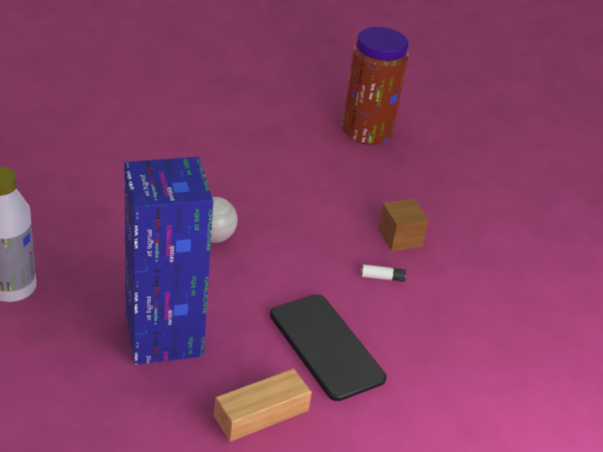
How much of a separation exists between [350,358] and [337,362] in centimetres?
1.5

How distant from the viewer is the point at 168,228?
3.002 ft

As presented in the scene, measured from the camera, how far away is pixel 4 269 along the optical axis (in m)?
1.041

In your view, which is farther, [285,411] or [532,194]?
[532,194]

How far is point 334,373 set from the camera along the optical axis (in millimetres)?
1028

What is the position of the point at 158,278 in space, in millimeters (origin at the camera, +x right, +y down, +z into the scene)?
(-135, 49, 951)

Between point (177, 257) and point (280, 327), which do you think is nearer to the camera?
point (177, 257)

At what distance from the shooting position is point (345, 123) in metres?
1.369

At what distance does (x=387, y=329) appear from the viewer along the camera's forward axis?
109.7cm

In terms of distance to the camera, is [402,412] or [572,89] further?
[572,89]

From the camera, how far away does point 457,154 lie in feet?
4.505

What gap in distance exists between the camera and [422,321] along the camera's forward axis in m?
1.112

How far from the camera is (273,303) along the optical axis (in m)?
1.109

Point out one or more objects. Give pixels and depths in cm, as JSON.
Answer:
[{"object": "battery", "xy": [383, 273], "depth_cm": 115.0}, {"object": "cube", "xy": [402, 224], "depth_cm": 117.7}]

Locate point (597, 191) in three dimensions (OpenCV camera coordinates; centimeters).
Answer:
(39.5, -4.6, 134.0)

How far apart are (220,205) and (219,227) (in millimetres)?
25

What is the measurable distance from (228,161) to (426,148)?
276 millimetres

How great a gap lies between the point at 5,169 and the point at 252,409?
1.127 ft
